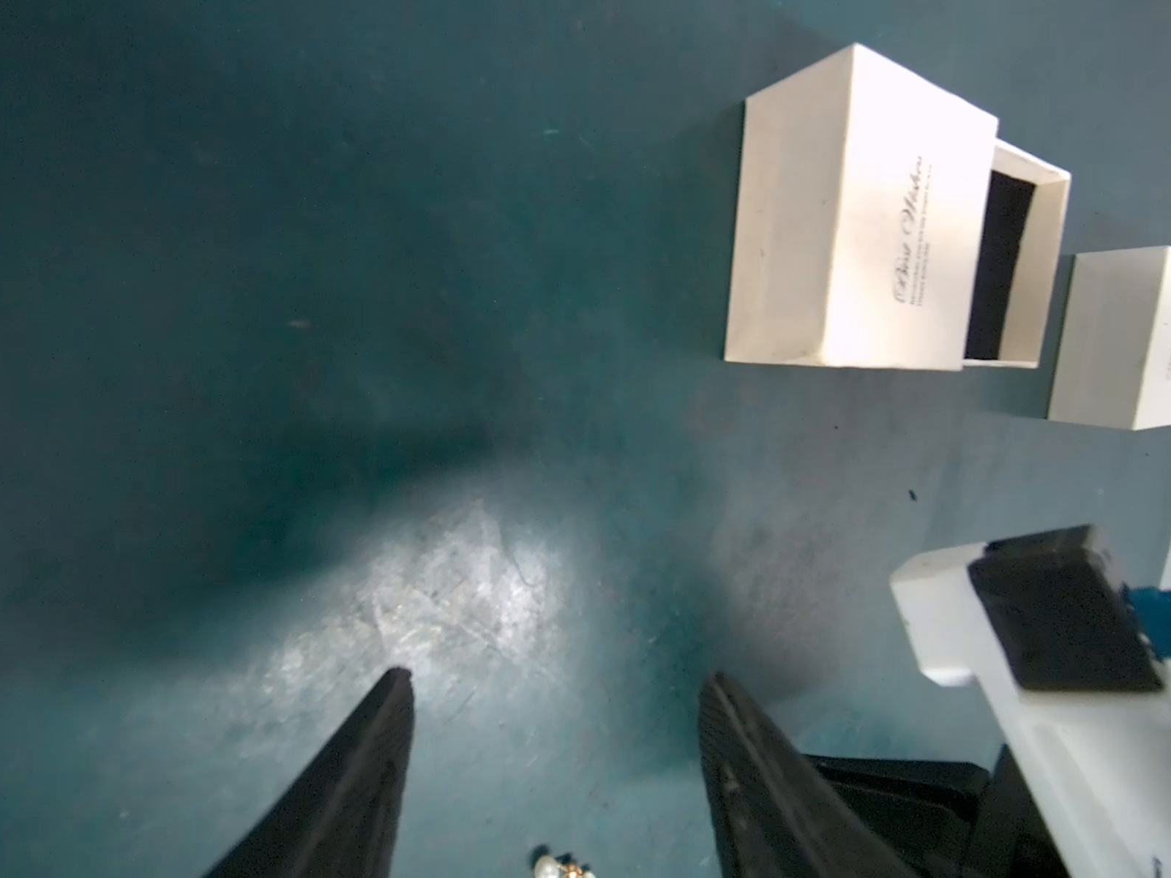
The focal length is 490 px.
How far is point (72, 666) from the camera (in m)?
0.10
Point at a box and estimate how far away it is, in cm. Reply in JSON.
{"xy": [865, 154], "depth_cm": 13.4}
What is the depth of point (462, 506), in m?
0.13
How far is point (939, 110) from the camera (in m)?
0.15
